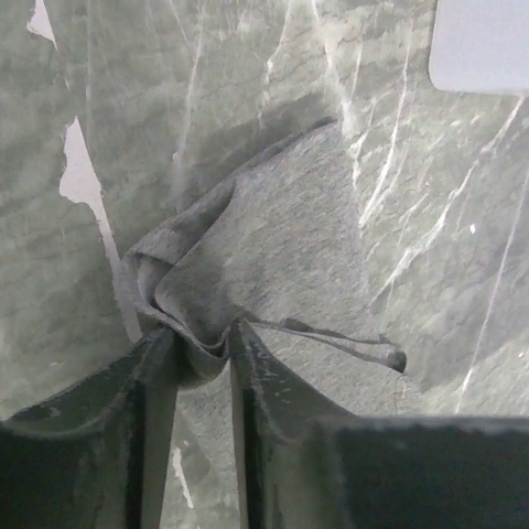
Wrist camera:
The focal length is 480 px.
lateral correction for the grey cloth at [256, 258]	right
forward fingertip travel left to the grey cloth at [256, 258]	2.0 centimetres
